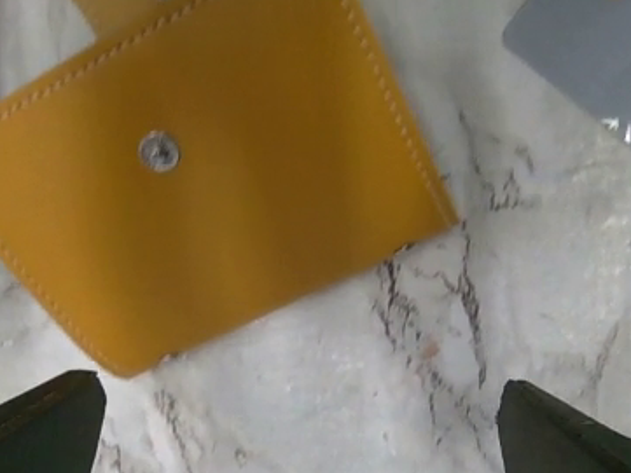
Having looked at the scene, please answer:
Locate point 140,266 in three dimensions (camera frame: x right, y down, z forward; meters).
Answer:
(-0.044, 0.008, 0.175)

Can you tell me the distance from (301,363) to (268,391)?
0.014 m

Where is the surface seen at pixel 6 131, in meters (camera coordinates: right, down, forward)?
(-0.070, -0.023, 0.158)

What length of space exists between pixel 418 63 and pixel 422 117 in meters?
0.013

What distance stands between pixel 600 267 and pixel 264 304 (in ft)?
0.293

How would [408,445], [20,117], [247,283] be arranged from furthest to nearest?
[408,445] → [247,283] → [20,117]

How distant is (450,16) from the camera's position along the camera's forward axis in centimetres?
17.3

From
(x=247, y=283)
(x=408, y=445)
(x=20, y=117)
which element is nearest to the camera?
(x=20, y=117)

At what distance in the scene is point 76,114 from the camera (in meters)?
0.158

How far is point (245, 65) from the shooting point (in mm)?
157

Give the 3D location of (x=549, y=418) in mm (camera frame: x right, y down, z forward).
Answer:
(40, 31, 114)

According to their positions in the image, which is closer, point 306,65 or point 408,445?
point 306,65

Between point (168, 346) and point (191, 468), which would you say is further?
point (191, 468)

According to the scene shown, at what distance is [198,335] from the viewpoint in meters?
0.184

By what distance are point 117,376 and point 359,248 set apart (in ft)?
0.254

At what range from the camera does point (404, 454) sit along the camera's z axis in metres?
0.200

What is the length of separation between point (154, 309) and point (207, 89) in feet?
0.195

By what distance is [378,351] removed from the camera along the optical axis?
0.194m

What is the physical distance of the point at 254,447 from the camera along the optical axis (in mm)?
206

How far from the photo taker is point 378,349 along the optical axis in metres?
0.194

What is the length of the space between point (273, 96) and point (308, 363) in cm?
7.9

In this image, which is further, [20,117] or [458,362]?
[458,362]

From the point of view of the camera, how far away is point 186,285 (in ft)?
0.583
